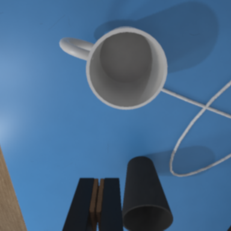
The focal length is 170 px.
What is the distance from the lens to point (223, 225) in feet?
1.392

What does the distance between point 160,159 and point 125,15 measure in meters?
0.252

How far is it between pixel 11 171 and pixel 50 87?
0.219 metres

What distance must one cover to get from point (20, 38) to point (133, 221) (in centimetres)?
31.9

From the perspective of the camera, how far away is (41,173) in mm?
355

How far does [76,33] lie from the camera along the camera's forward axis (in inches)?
8.79

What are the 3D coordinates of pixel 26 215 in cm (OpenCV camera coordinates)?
(-22.7, 25.4, 43.2)

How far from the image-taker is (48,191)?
1.251 feet

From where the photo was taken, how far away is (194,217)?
0.411 metres

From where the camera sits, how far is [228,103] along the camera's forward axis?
10.27 inches

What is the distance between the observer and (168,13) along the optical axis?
0.679 feet

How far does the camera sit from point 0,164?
3.977 ft

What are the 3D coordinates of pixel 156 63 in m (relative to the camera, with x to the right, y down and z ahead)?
(0.048, -0.060, 0.192)

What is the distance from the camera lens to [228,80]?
243mm

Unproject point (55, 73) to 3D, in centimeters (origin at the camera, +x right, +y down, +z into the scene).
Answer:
(-8.9, -6.2, 25.0)

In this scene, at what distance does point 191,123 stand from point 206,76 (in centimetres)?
7.8

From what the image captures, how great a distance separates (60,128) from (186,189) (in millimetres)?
294
